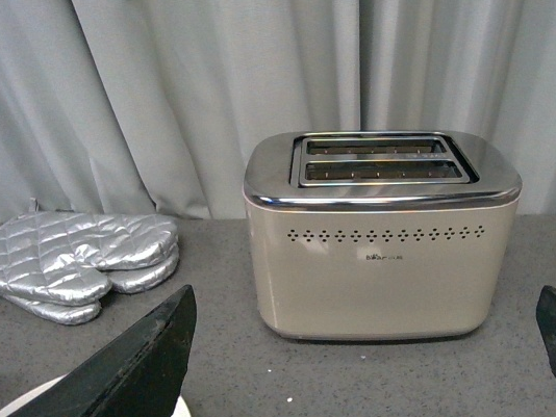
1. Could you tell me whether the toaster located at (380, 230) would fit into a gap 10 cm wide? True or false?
False
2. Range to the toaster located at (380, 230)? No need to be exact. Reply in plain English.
The toaster located at (380, 230) is at a depth of 35 cm.
